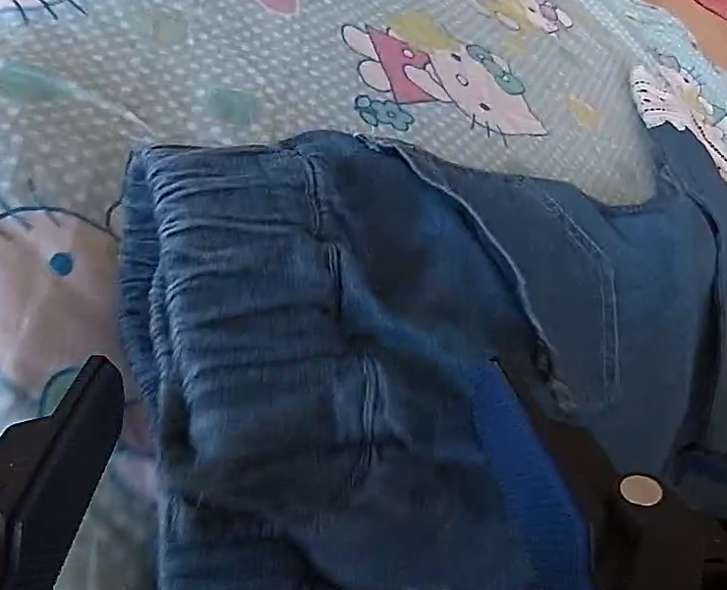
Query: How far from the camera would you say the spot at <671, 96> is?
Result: It's roughly 47.1 cm from the lens.
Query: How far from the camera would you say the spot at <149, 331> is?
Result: It's roughly 14.7 cm from the lens.
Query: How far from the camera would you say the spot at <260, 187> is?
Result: It's roughly 16.3 cm from the lens.
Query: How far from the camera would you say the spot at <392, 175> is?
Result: It's roughly 19.2 cm from the lens.
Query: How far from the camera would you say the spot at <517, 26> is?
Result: It's roughly 37.6 cm from the lens.
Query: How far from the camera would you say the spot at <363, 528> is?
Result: It's roughly 13.9 cm from the lens.
